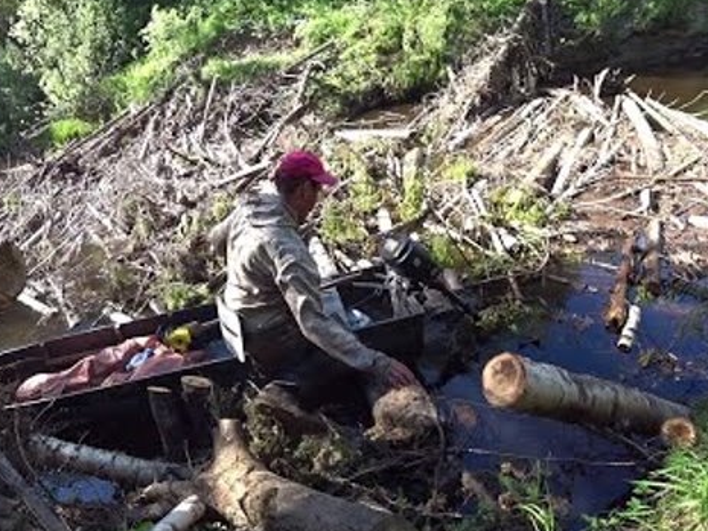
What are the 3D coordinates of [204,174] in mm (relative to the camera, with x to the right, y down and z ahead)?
(-2016, -1236, 12232)

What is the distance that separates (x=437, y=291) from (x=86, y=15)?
16.2 m

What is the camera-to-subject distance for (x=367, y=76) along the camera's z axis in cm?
1606

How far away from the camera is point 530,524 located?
5193 millimetres

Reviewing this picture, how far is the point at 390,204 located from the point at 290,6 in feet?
35.9

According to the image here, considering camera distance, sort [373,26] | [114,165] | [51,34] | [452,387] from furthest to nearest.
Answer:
[51,34], [373,26], [114,165], [452,387]

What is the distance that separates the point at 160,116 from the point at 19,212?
333 cm

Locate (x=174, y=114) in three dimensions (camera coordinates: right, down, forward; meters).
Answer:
(-2.99, -2.51, 15.01)

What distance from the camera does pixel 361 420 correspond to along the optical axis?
6.64 meters

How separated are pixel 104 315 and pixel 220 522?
4.73m

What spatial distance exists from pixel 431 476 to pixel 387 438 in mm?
363

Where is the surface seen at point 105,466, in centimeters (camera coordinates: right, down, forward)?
(-165, 133, 595)

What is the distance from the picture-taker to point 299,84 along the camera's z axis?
15.4 metres

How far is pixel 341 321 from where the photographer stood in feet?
21.7

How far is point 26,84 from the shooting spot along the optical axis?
2238 centimetres

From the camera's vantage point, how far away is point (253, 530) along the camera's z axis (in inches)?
191

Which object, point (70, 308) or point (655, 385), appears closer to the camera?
point (655, 385)

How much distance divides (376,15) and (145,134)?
5.36 meters

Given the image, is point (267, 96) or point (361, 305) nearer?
point (361, 305)

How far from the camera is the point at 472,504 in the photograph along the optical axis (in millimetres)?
5627

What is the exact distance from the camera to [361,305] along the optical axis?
8.04 m

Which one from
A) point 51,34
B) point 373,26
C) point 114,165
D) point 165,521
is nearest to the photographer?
point 165,521

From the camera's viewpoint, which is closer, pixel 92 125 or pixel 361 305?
pixel 361 305
